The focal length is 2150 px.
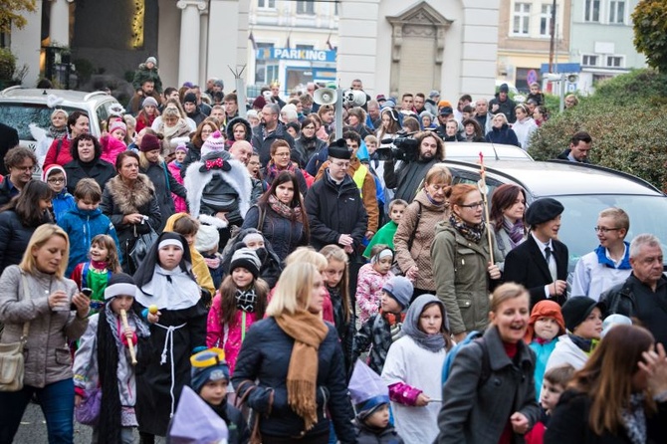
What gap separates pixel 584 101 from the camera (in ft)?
138

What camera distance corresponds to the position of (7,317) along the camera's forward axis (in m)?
13.7

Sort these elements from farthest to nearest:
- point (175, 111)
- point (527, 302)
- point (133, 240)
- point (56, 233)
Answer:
point (175, 111), point (133, 240), point (56, 233), point (527, 302)

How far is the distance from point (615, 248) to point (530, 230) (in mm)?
705

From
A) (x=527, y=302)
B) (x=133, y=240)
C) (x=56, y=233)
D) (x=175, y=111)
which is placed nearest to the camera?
(x=527, y=302)

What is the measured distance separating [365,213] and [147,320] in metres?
6.18

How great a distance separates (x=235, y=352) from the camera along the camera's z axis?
14908 mm

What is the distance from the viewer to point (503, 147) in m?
26.9

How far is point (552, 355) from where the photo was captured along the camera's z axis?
1303 cm

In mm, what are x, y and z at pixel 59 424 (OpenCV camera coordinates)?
(-1787, 1320, 14029)

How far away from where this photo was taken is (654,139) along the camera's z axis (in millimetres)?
25847

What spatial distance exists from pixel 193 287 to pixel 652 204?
4.88 metres

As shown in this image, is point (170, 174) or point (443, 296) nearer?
point (443, 296)

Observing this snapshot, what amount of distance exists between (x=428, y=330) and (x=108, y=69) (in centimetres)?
5100

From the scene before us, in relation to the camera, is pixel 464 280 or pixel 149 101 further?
pixel 149 101

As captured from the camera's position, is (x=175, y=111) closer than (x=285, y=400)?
No

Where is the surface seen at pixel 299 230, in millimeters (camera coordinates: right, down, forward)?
(-306, 75, 19162)

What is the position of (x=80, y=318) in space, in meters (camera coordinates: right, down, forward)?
(-1.66, 0.63, 14.12)

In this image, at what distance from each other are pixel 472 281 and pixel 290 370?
456 centimetres

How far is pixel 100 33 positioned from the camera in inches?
2539

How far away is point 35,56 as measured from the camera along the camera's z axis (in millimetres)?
53893

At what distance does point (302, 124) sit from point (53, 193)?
1205 centimetres

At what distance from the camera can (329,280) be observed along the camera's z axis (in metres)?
15.7
